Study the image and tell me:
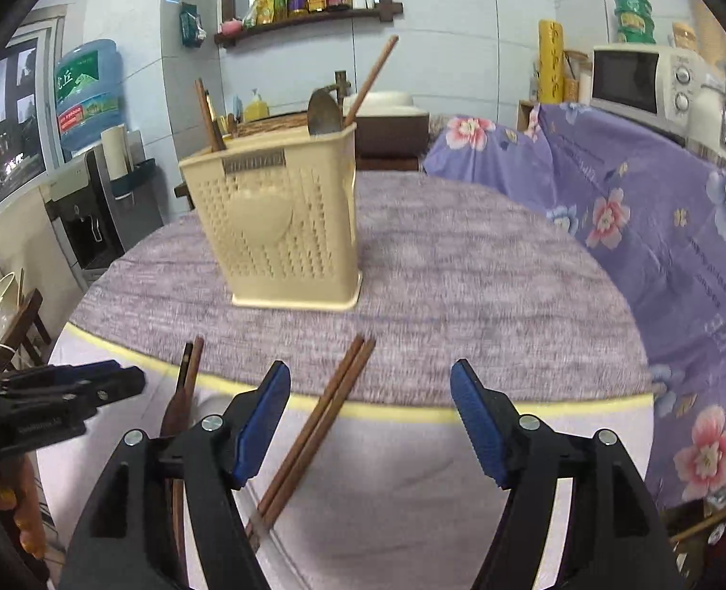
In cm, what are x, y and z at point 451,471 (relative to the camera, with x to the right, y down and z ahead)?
(5.2, 10.6, 14.7)

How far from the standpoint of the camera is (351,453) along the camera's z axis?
0.537 feet

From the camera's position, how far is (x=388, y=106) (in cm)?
61.4

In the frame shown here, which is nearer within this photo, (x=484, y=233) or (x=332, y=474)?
(x=332, y=474)

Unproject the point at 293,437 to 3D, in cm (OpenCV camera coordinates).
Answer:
(-4.7, 9.4, 17.4)

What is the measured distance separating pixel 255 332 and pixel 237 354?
0.03m

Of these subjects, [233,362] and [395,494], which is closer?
[395,494]

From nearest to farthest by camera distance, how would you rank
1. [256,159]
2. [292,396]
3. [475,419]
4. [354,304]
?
[475,419] < [256,159] < [292,396] < [354,304]

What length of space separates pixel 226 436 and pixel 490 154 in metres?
0.79

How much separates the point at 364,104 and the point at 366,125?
57 mm

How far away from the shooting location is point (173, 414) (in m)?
0.17

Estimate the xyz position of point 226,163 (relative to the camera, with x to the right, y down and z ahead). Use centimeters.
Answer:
(-10.1, -9.6, 18.4)

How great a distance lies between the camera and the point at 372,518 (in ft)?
0.42

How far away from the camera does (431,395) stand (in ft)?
0.63

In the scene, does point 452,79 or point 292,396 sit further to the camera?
point 452,79

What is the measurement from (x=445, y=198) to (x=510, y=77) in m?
0.96

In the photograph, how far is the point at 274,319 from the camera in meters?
0.27

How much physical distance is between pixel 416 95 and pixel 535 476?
125.1 centimetres

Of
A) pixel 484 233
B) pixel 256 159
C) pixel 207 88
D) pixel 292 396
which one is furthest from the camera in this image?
pixel 207 88

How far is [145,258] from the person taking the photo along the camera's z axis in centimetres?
39.2

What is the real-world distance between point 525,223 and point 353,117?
298 mm

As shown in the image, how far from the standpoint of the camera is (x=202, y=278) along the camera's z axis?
329 mm

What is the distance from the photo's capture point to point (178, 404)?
7.24 inches
